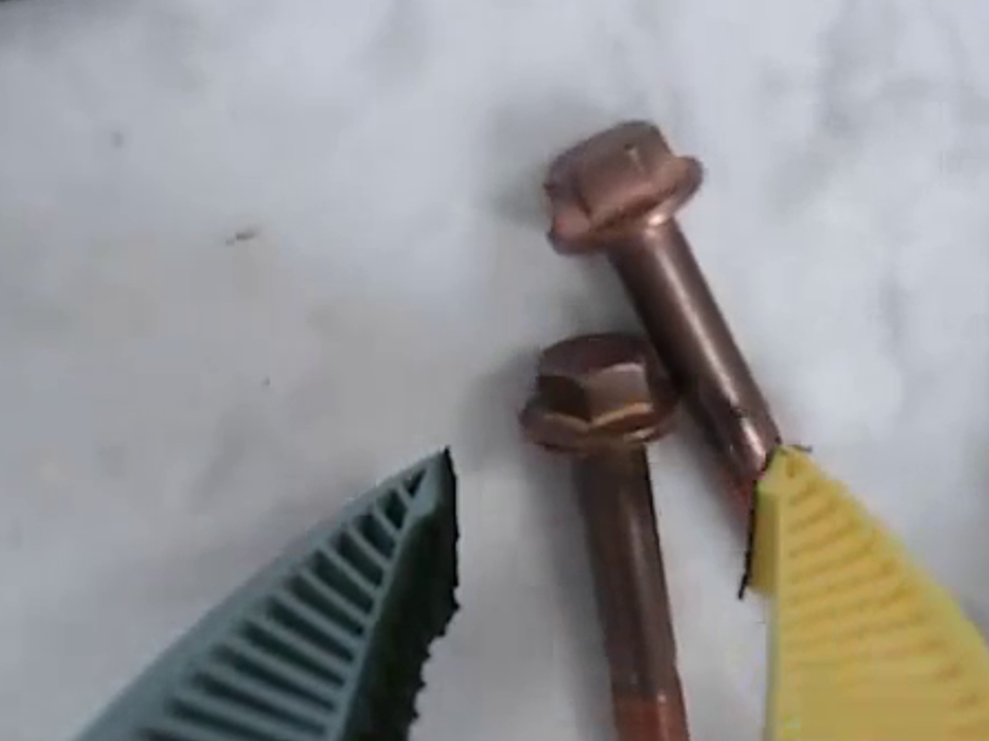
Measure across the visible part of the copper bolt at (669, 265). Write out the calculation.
True size: about 4.2 cm
Edge pixels: (582, 142), (765, 400)
Size in pixels = sqrt((765 - 582)^2 + (400 - 142)^2) = 316 px
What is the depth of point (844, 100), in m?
0.134
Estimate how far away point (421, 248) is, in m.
0.128
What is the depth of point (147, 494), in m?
0.127
